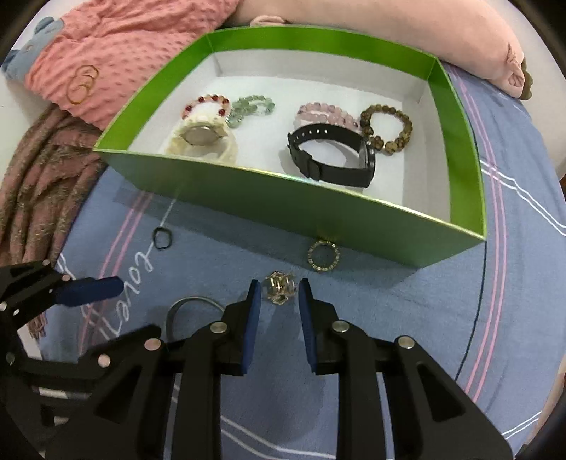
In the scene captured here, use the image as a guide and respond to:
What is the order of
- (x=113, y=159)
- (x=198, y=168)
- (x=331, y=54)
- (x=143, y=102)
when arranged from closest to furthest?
(x=198, y=168) < (x=113, y=159) < (x=143, y=102) < (x=331, y=54)

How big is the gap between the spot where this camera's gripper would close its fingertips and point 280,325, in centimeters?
3.0

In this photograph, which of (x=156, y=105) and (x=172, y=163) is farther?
(x=156, y=105)

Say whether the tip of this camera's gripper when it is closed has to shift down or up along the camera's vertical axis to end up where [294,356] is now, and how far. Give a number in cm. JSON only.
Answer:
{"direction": "down", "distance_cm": 4.9}

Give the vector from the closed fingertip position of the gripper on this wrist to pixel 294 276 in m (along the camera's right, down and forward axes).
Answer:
(0.010, -0.005, 0.020)

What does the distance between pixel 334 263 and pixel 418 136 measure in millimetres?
160

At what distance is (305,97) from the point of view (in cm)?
20.8

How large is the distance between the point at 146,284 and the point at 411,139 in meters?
0.28

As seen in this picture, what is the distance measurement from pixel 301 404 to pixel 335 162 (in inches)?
7.56

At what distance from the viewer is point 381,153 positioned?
17.3cm

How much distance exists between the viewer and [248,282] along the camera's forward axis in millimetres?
152

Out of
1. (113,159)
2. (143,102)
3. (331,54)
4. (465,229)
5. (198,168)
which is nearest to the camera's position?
(465,229)

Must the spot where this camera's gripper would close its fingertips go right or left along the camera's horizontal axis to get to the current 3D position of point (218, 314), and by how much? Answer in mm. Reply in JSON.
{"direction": "left", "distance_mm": 46}

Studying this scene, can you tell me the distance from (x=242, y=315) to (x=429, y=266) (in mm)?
143

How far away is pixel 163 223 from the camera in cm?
17.7

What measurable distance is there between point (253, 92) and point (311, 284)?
0.725 feet

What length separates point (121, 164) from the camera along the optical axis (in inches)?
5.39

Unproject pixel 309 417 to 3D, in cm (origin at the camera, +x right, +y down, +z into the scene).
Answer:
(2.1, 13.3, 11.3)

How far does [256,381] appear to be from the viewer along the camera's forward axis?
0.13 m

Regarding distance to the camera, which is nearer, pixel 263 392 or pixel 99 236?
pixel 263 392

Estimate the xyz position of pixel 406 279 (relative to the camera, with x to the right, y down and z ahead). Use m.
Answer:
(0.094, 0.035, 0.139)

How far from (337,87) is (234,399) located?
0.32 metres

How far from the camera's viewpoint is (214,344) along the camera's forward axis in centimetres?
6.7

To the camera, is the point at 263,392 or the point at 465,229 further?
the point at 263,392

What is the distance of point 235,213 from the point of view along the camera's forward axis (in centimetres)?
16.6

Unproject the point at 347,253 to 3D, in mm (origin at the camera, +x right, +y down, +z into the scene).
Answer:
(49, 16, 151)

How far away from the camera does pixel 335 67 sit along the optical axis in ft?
0.64
